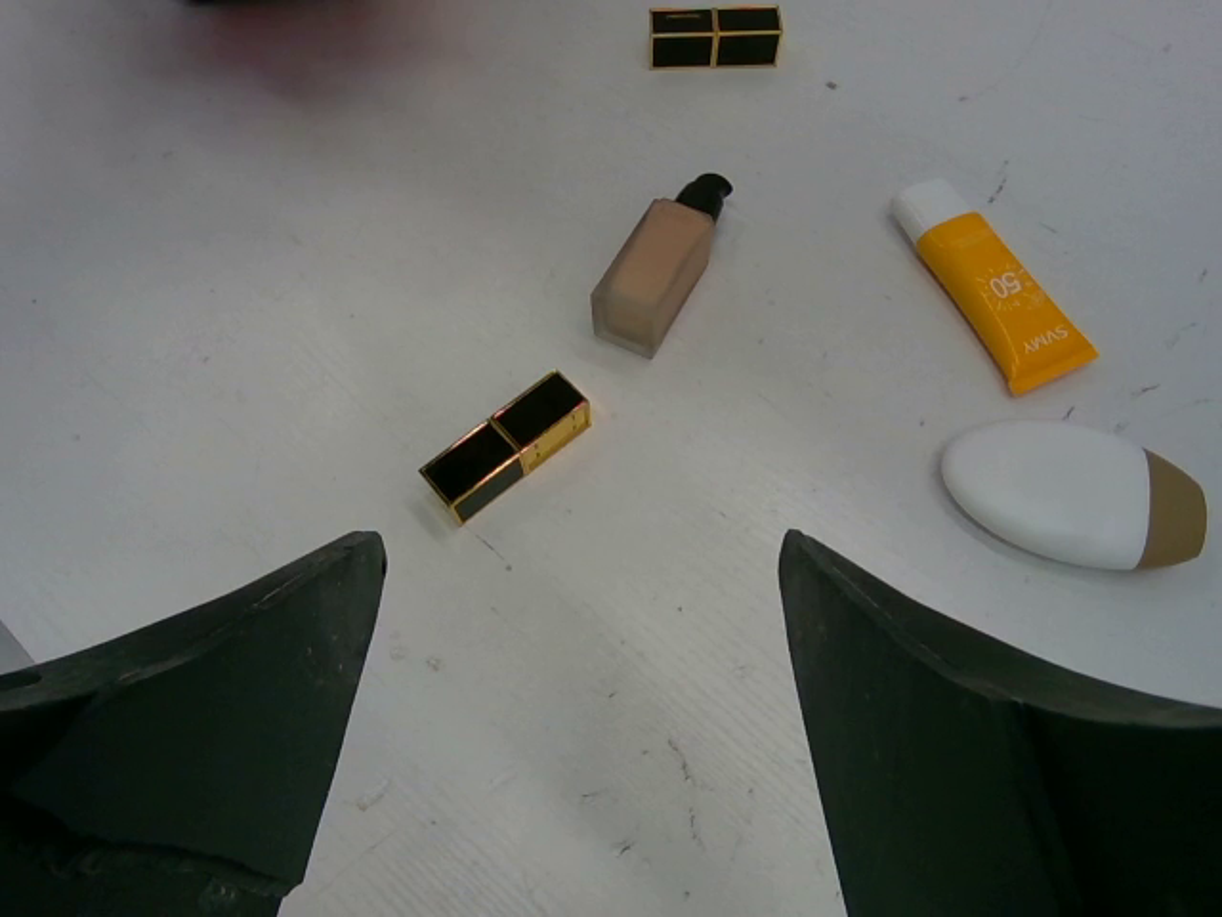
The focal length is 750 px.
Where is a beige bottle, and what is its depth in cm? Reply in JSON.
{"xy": [638, 297], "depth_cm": 33.2}
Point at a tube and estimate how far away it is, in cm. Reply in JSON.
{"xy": [1028, 335], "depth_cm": 33.6}
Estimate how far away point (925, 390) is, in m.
0.342
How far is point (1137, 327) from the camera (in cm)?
35.4
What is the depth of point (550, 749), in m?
0.283
